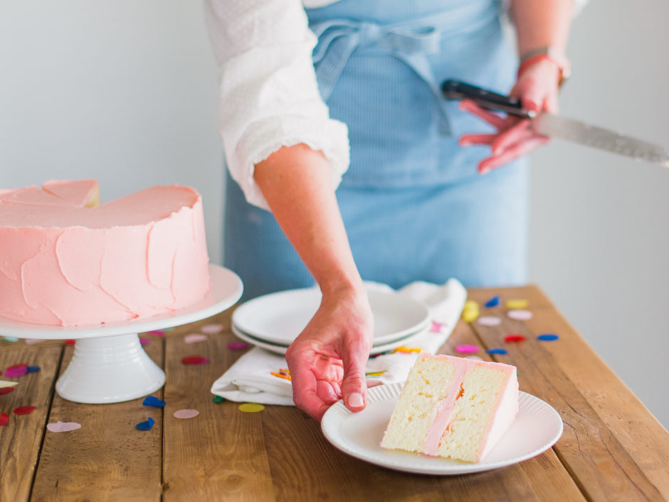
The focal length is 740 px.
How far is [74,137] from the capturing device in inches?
70.5

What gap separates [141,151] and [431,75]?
82 cm

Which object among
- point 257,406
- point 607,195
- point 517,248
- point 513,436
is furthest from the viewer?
point 607,195

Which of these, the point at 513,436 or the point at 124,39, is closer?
the point at 513,436

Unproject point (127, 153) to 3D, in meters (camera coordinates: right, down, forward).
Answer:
(-0.51, -0.24, 1.83)

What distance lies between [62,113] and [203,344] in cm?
92

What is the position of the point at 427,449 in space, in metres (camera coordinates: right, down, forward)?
(0.09, 0.19, 0.71)

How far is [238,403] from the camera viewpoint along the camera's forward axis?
0.92 m

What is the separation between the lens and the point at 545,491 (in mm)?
705

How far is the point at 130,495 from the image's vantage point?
0.72m

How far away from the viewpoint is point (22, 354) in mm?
1089

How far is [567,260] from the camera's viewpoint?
2.09 m

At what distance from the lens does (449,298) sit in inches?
47.2

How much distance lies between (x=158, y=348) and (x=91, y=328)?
0.26 metres

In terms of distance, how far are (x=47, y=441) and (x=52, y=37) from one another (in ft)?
3.85

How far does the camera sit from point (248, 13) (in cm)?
106

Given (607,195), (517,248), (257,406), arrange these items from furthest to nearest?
(607,195)
(517,248)
(257,406)

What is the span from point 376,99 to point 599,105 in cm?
85

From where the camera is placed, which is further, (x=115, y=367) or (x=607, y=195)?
(x=607, y=195)

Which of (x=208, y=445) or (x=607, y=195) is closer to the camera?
(x=208, y=445)

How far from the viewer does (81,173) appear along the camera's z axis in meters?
1.82

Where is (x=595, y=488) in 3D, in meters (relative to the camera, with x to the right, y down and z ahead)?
(0.25, 0.23, 0.71)

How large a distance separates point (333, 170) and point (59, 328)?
0.44 metres
